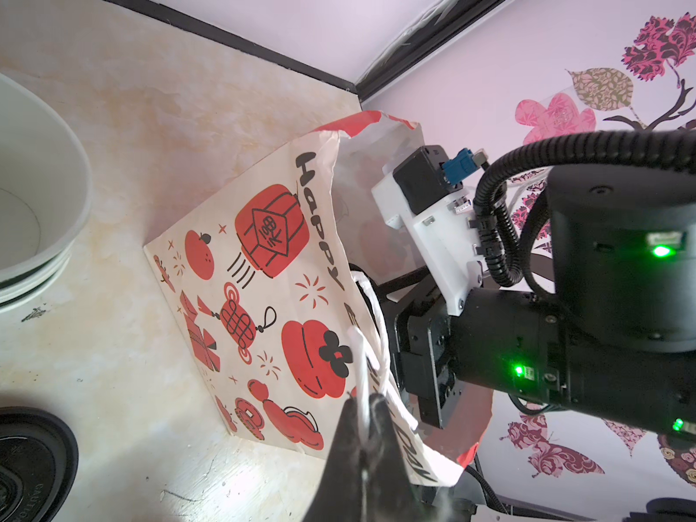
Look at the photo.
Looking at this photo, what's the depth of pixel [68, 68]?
28.3cm
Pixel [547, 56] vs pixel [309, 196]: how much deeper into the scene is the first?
34.0cm
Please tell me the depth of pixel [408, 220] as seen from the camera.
16.9cm
